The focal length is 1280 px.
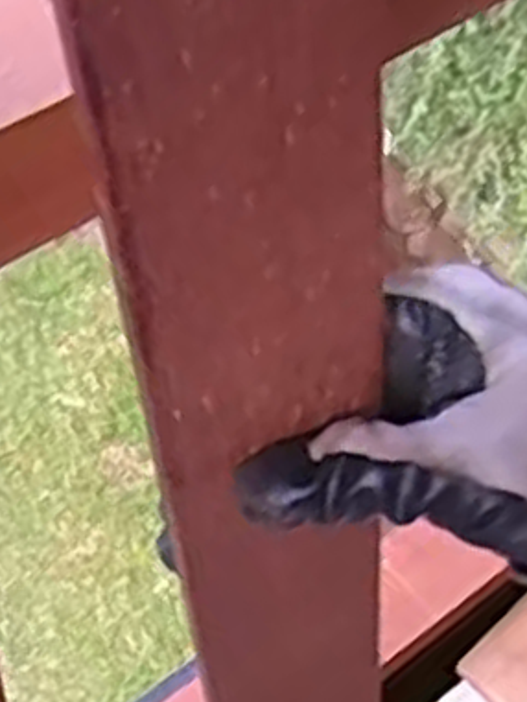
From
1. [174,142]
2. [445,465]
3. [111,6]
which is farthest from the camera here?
[445,465]

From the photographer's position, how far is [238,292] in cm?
29.0

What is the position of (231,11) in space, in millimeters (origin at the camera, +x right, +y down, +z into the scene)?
(-6, -63, 237)

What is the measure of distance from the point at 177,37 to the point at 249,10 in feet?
0.048

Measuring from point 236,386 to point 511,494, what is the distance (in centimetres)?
7.6

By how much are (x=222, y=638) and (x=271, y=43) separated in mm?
213

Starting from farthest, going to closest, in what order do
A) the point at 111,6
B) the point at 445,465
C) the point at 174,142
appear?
the point at 445,465 → the point at 174,142 → the point at 111,6

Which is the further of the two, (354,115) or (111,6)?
(354,115)

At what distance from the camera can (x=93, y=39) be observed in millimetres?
225

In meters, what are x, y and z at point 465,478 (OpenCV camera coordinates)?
(0.051, 0.032, 0.324)

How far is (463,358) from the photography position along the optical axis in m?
0.339

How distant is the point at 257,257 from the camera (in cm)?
28.6

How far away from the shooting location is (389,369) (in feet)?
1.127

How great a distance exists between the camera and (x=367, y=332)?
0.326 meters

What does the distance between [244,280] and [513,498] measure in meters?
0.093

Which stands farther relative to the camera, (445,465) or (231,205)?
(445,465)

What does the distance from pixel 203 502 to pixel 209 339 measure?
2.27 inches

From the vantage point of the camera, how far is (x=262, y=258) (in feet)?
0.940

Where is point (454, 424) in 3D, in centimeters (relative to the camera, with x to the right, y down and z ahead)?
(4.9, 1.9, 33.1)

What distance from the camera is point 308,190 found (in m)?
0.279

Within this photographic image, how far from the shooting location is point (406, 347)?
0.341 metres

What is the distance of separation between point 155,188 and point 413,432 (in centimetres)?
11.1
